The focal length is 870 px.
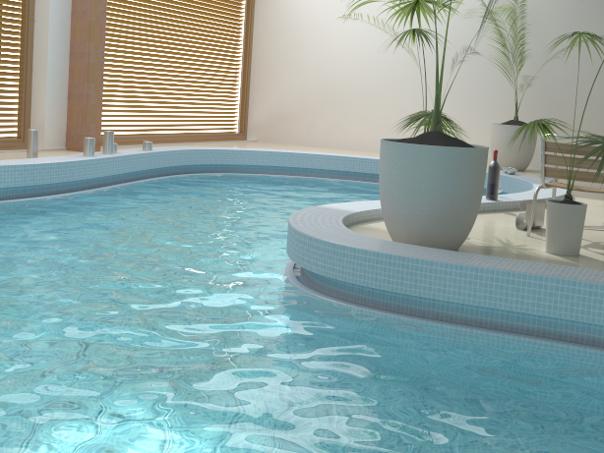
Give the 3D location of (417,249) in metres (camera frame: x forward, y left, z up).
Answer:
(4.84, -0.64, -0.12)

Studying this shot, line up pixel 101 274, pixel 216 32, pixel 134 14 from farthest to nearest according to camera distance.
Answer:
1. pixel 216 32
2. pixel 134 14
3. pixel 101 274

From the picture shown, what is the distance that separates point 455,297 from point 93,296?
75.3 inches

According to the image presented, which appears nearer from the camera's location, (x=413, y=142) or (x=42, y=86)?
(x=413, y=142)

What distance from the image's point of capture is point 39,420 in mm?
2992

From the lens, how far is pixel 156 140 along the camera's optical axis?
506 inches

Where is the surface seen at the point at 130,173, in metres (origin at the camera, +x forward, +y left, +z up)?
(10.10, 1.99, 0.62)

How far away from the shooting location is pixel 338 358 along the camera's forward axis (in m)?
3.89

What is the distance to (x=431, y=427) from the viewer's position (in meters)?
3.15

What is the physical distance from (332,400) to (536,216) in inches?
142

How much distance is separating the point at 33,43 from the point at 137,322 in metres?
7.02

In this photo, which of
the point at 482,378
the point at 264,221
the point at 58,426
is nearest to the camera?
the point at 58,426

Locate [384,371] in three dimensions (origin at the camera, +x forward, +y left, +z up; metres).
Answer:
(3.74, -0.35, -0.62)

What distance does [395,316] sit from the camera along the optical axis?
4.68 metres

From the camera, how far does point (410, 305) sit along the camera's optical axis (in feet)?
15.5

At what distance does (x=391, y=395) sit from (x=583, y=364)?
112 cm

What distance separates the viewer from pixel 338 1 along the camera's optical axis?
561 inches

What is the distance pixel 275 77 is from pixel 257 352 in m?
11.5

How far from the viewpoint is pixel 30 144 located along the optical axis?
9.13 meters

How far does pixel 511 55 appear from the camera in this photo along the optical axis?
12307 mm

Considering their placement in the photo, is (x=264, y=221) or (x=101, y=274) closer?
(x=101, y=274)

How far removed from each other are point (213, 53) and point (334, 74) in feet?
6.71

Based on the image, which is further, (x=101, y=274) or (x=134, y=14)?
(x=134, y=14)
